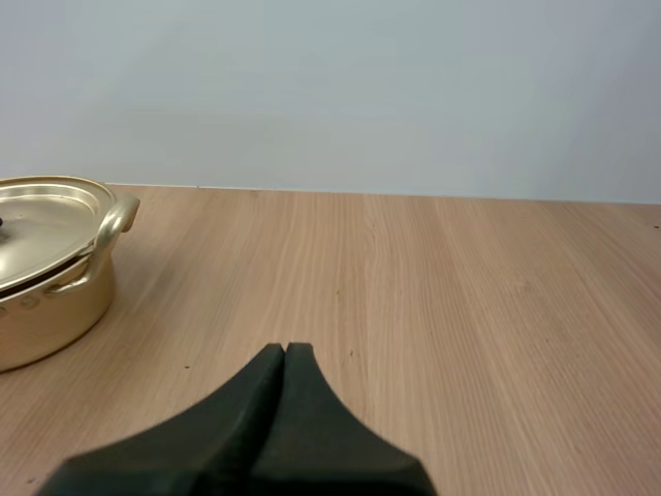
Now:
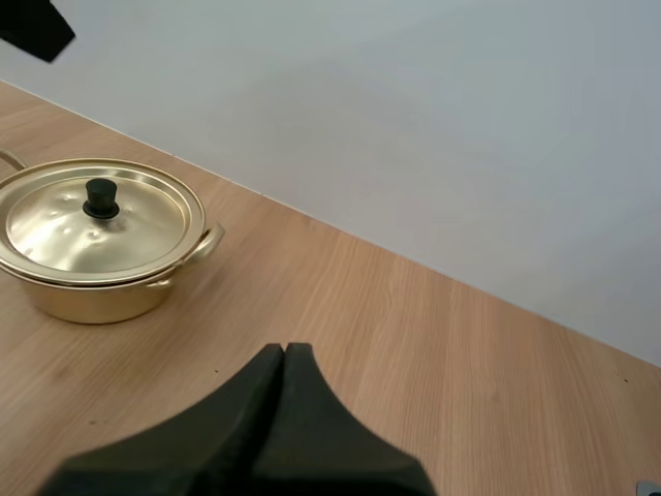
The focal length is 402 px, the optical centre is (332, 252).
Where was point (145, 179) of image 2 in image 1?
[35, 190]
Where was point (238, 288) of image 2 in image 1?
[192, 277]
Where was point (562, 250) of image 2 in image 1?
[531, 114]
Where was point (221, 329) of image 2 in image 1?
[182, 322]
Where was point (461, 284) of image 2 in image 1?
[442, 198]
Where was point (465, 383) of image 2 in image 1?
[487, 284]
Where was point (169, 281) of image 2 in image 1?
[88, 278]
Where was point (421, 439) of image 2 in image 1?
[462, 355]
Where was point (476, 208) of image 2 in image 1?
[424, 104]
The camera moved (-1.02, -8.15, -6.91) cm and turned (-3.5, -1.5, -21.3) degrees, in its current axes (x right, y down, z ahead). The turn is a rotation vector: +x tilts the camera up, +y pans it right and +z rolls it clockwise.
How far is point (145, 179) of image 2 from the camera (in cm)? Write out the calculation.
In image 1: (35, 190)
Lens distortion: small
Corrected for the turn = (35, 190) rotated by (3.5, 1.5, 21.3) degrees = (92, 64)
Disparity in y = 64 - 179 = -115 px
Pixels from centre = 64 - 252 = -188 px
Depth = (focal length · move down - pixels from centre · move ahead) / disparity = (402 · (-8.15) - (-188) · (-6.91)) / (-115) = (-3276.3 - 1299.08) / (-115) = -4575.38 / (-115) = 39.8 cm
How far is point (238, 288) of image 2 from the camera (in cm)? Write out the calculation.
In image 1: (192, 277)
Lens distortion: small
Corrected for the turn = (192, 277) rotated by (3.5, 1.5, 21.3) degrees = (208, 203)
Disparity in y = 203 - 288 = -85 px
Pixels from centre = 203 - 252 = -49 px
Depth = (focal length · move down - pixels from centre · move ahead) / disparity = (402 · (-8.15) - (-49) · (-6.91)) / (-85) = (-3276.3 - 338.59) / (-85) = -3614.89 / (-85) = 42.5 cm
